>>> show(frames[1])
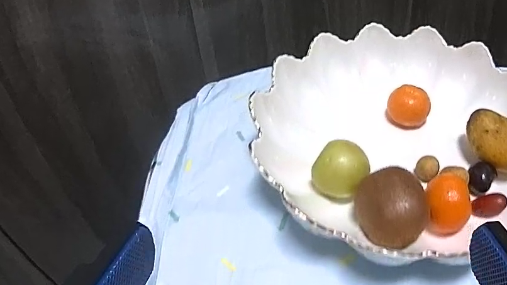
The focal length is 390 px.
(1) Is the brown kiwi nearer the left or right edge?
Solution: right
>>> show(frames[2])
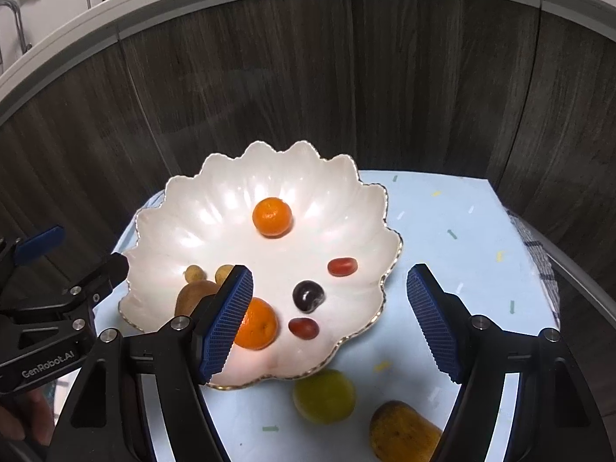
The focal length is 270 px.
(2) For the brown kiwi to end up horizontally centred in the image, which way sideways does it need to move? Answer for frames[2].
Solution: right
